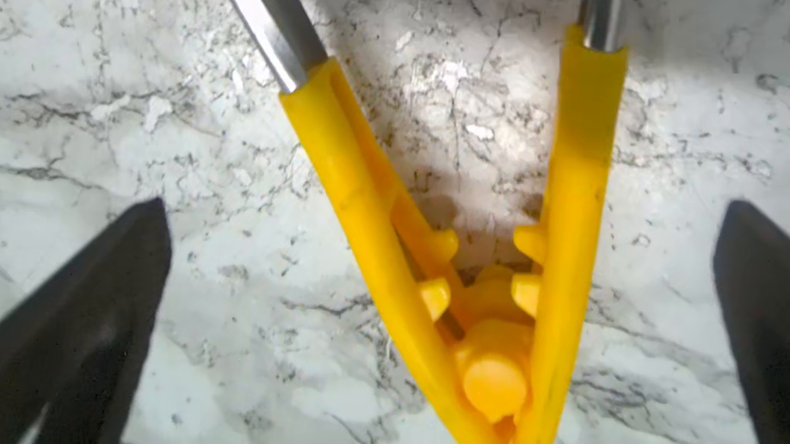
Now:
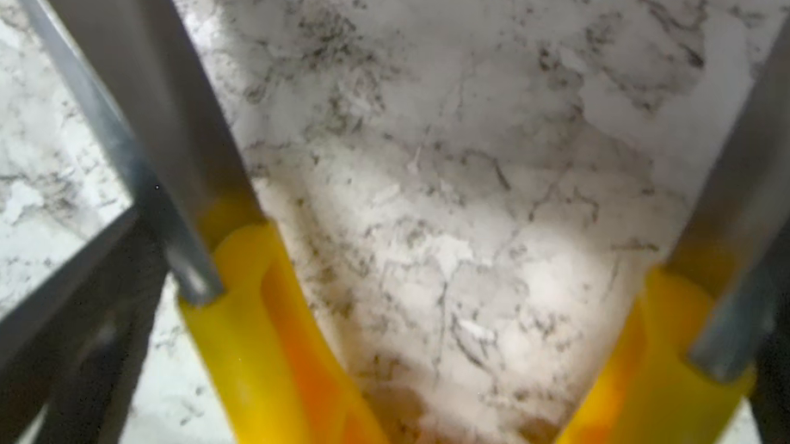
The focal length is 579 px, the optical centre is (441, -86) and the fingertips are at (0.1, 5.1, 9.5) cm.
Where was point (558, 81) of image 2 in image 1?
out of view
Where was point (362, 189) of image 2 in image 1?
[387, 41]
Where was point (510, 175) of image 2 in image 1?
[480, 6]
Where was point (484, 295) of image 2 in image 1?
[480, 102]
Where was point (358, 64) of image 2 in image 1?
out of view
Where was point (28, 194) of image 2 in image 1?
[161, 105]
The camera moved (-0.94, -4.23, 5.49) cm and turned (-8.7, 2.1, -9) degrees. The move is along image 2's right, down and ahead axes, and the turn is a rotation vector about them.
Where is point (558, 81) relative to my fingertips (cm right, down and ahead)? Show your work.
In image 1: out of view, so can't triangulate
Estimated depth ≈ 9.5 cm
Right of the camera = (x - centre x) · depth / focal length = (558 - 441) · 9.5 / 579 = 1.9 cm
Down from the camera = (y - centre y) · depth / focal length = (81 - (-86)) · 9.5 / 579 = 2.7 cm
Offset = (right, down, depth) - fingertips = (1.9, 2.7, 9.5) - (0.1, 5.1, 9.5) = (1.8, -2.4, 0.0) cm
If I closed now, would that point be between the fingertips? no
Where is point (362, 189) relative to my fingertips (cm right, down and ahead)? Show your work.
In image 1: (387, 41)
Lens distortion: small
Without the rotation = (387, 41) rotated by (8.7, -2.1, 9) degrees = (355, -60)
Disparity in y = -60 - 189 = -249 px
Pixels from centre = -60 - (-86) = 26 px
Depth = (focal length · move down - pixels from centre · move ahead) / disparity = (579 · (-4.23) - 26 · 5.49) / (-249) = (-2449.17 - 142.74) / (-249) = -2591.91 / (-249) = 10.4 cm
Right of the camera ≈ -1.4 cm
Down from the camera ≈ 4.6 cm
Offset = (right, down, depth) - fingertips = (-1.4, 4.6, 10.4) - (0.1, 5.1, 9.5) = (-1.5, -0.5, 0.9) cm
If I closed now, would that point be between the fingertips? maybe
